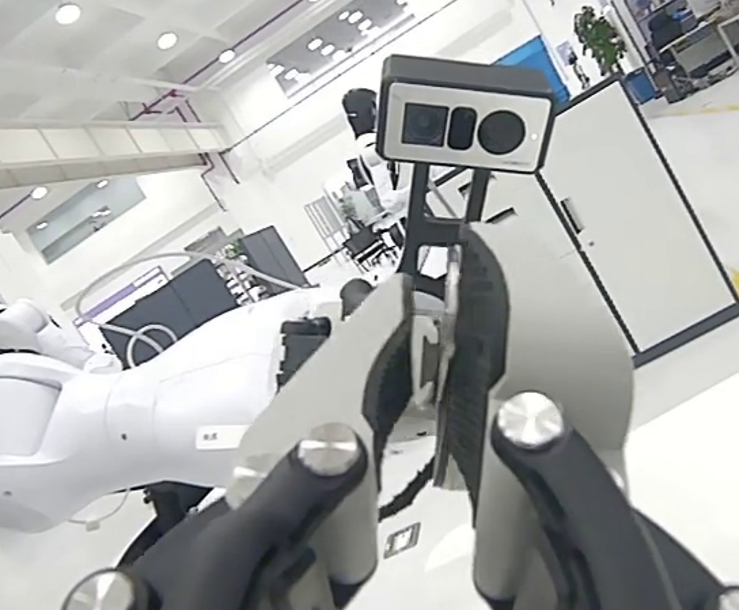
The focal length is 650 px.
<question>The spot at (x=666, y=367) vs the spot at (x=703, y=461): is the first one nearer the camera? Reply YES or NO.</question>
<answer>NO</answer>
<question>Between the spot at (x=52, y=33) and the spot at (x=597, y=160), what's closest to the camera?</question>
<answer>The spot at (x=597, y=160), I think.</answer>
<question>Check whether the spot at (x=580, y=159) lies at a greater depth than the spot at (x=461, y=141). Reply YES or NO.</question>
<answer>YES</answer>
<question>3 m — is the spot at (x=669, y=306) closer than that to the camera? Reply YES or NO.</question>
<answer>YES</answer>
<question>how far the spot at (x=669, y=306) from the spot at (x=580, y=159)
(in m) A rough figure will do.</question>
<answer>Estimated: 0.6 m.</answer>
